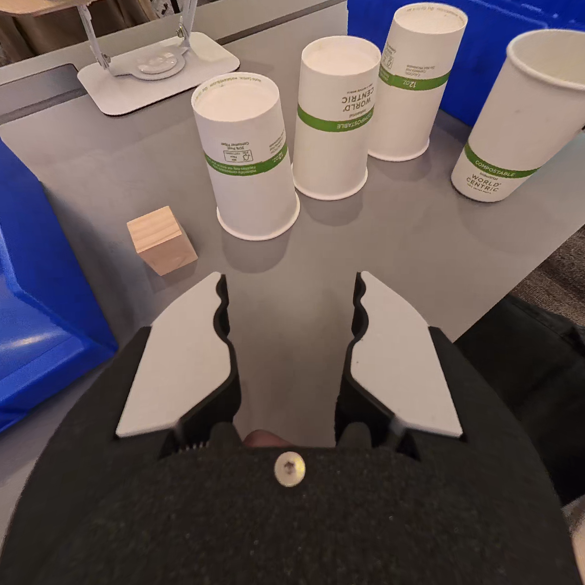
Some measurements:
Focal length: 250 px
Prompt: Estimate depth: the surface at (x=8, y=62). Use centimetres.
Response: 197.7 cm.

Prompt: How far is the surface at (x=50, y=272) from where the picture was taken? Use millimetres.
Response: Roughly 171 mm.

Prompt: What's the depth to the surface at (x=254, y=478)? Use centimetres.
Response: 4.8 cm, roughly.

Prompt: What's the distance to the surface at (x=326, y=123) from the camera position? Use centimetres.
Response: I'd say 21.6 cm.

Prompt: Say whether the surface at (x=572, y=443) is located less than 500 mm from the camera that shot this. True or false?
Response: true

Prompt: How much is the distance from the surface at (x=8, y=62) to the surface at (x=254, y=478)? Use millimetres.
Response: Estimated: 3430 mm.

